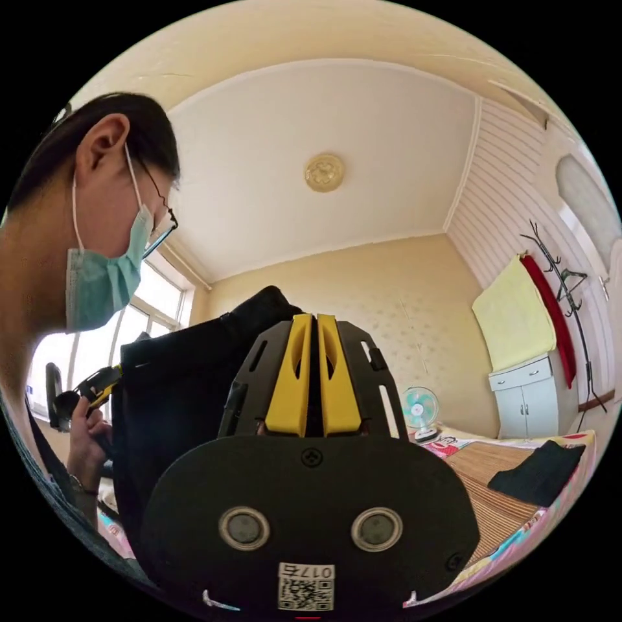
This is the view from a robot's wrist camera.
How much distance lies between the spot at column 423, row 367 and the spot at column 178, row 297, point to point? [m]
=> Roughly 3.69 m.
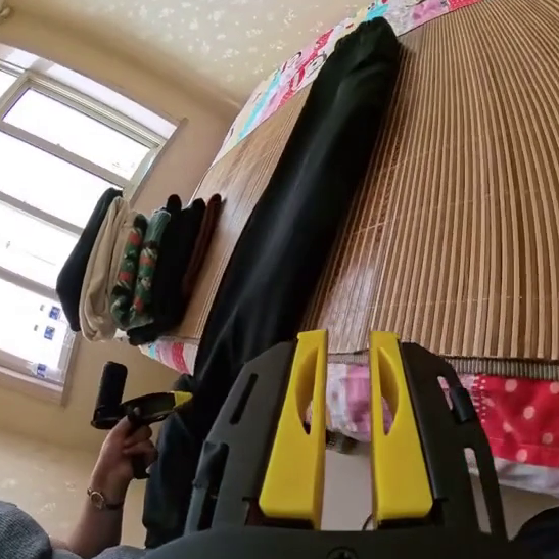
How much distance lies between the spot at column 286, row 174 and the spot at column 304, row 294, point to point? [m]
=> Roughly 0.28 m.
